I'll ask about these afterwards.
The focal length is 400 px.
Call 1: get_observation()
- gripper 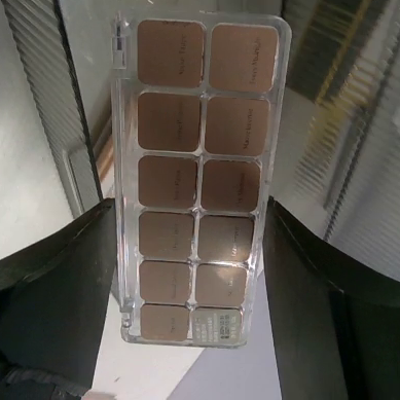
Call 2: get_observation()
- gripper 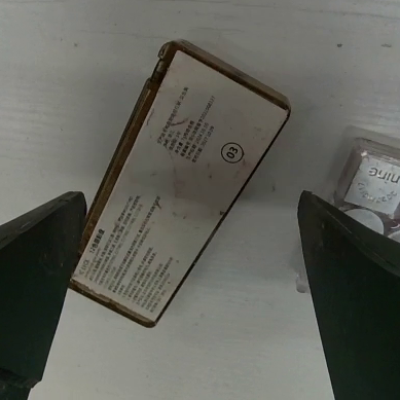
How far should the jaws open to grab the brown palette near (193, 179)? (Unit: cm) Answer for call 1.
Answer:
I'd say 4.7 cm.
